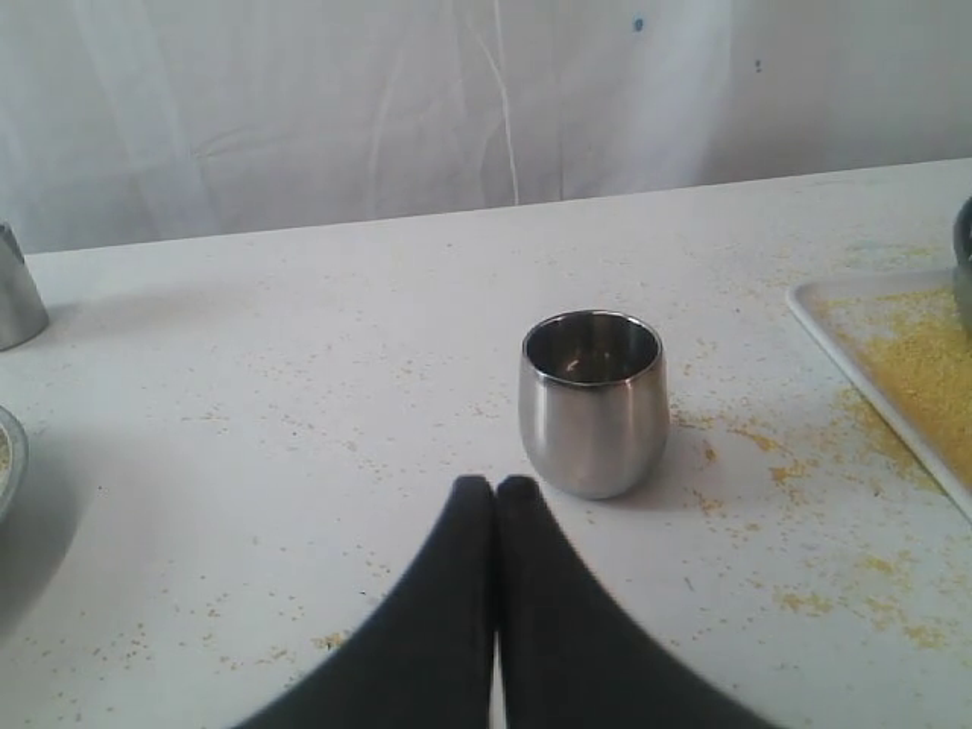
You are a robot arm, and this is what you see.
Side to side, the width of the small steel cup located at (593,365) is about 7 cm.
